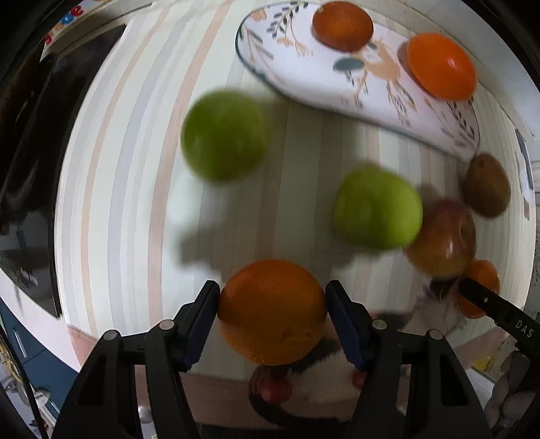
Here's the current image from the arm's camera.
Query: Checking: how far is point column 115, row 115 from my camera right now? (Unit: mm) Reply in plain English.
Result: Depth: 128 millimetres.
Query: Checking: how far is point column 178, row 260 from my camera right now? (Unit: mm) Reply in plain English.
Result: Depth: 136 millimetres.
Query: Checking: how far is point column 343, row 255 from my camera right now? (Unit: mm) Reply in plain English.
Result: Depth: 143 millimetres.
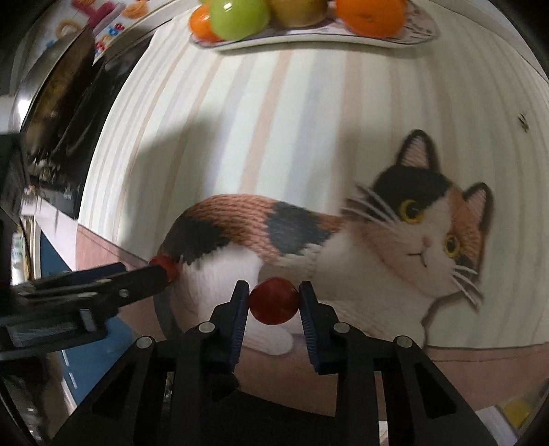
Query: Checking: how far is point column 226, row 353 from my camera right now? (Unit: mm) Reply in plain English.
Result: Depth: 63 millimetres.
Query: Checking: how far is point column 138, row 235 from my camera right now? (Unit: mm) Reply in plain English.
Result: Depth: 180 millimetres.
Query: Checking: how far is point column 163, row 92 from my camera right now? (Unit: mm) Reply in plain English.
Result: Depth: 190 millimetres.
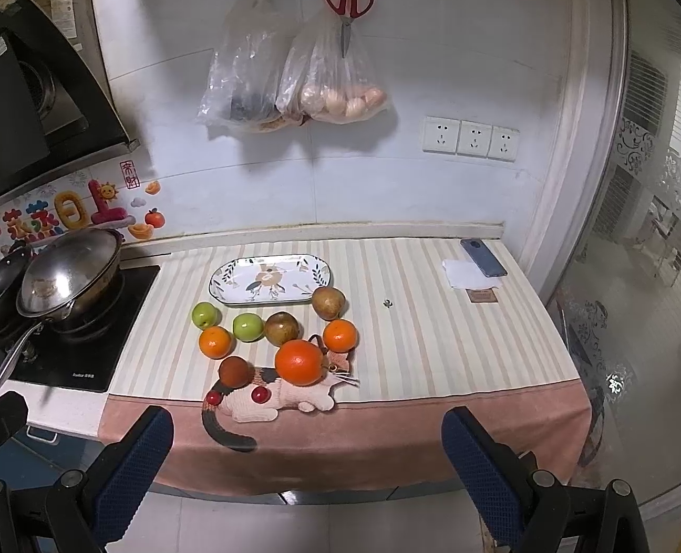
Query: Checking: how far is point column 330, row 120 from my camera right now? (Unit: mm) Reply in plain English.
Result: Depth: 607 millimetres.
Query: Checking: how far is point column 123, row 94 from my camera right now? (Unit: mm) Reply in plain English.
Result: Depth: 536 millimetres.
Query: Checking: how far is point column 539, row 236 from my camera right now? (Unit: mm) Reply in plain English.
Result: Depth: 749 millimetres.
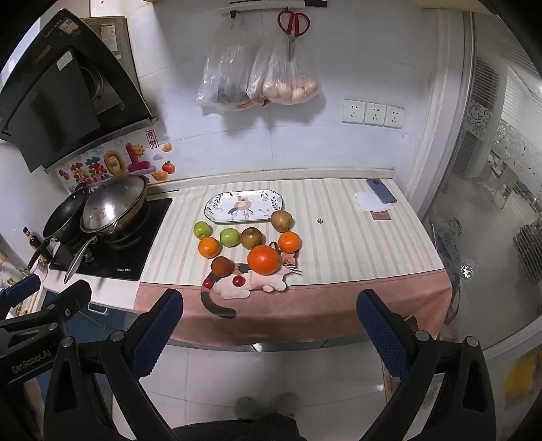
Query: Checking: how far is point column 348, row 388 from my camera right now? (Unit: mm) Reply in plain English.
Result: Depth: 862 millimetres.
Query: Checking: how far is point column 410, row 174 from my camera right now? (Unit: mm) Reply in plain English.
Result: Depth: 724 millimetres.
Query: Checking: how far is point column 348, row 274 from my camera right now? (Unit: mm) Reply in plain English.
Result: Depth: 533 millimetres.
